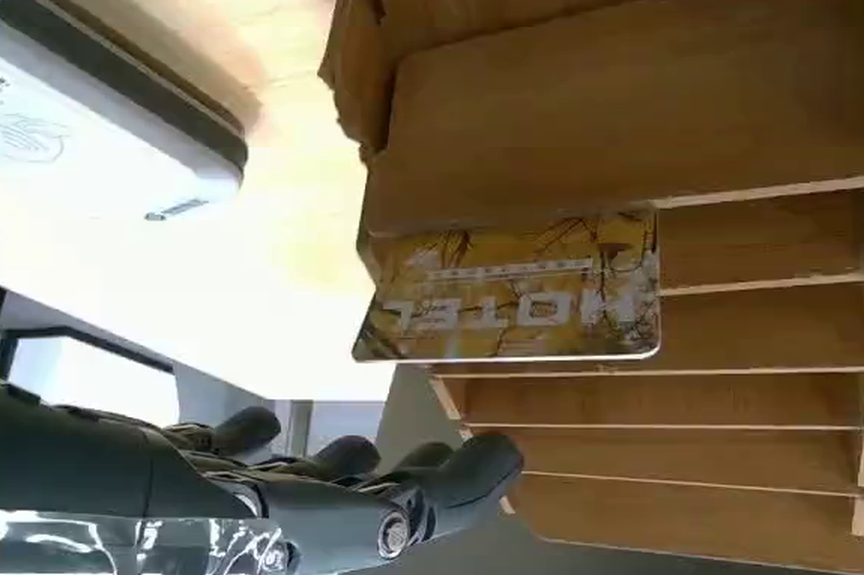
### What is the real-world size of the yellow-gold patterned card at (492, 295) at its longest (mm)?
Best guess, 53 mm.

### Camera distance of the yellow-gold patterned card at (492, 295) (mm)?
Maybe 123 mm.

